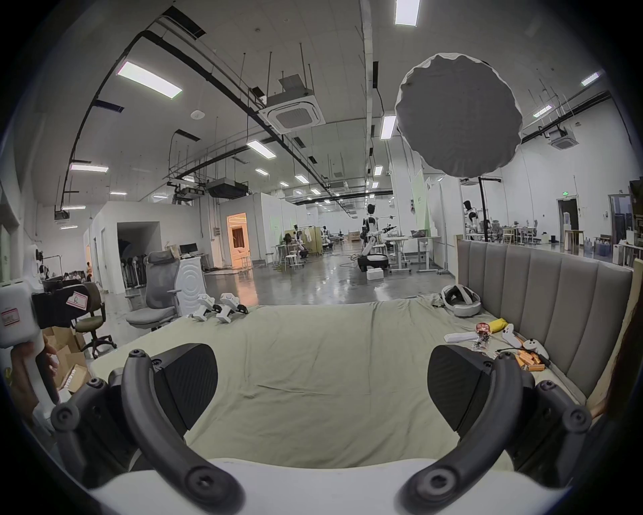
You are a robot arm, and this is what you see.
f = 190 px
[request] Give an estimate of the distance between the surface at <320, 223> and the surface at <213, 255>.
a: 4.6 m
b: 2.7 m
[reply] a
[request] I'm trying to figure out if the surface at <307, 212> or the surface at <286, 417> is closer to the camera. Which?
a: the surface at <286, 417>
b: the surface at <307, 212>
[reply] a
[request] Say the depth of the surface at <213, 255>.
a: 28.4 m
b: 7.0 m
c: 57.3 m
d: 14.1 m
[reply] b
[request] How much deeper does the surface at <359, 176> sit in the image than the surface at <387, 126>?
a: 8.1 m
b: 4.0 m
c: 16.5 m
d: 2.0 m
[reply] b
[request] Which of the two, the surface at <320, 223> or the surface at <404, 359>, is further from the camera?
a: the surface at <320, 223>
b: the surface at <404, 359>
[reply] a
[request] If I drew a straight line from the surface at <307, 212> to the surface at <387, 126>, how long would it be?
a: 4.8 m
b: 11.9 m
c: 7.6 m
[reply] a
